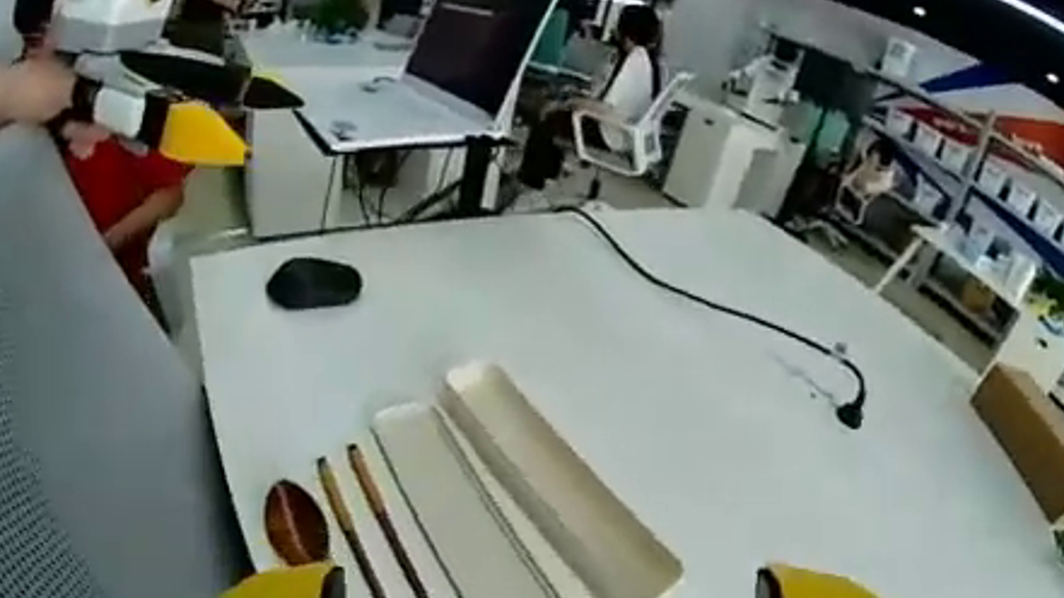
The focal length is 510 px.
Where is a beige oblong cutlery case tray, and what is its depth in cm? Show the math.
Position in the image: (556, 485)
Endpoints: (526, 510), (583, 458)
Apparent size = √((583 − 526)² + (510 − 458)²) = 77 px
True size ≈ 5.8 cm
Depth = focal length × true size / apparent size = 510 × 5.8 / 77 = 38.4 cm
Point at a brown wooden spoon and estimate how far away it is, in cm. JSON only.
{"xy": [295, 519], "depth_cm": 28.4}
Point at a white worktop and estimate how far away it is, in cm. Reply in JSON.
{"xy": [756, 437], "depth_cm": 48.1}
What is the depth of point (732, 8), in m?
5.051
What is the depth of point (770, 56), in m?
4.623
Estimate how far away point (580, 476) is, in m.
0.373
